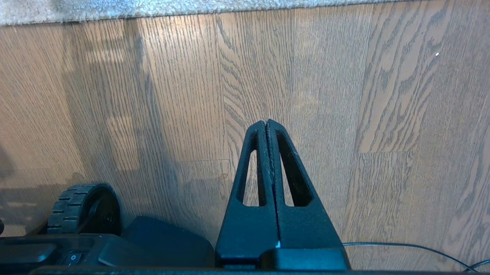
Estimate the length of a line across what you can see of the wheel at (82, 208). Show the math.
Real size ≈ 12.8 cm
Opposite edges: (52, 208), (119, 208)
Size in the image = 119 - 52 = 67 px
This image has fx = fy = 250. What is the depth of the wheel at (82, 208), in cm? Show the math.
Depth = focal length · real size / size in the image = 250 · 12.8 / 67 = 47.8 cm
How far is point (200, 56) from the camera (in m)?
0.415
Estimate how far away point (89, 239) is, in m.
0.356
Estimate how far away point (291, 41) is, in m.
0.402
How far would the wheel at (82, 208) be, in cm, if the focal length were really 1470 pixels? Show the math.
Depth = focal length · real size / size in the image = 1470 · 12.8 / 67 = 280.8 cm
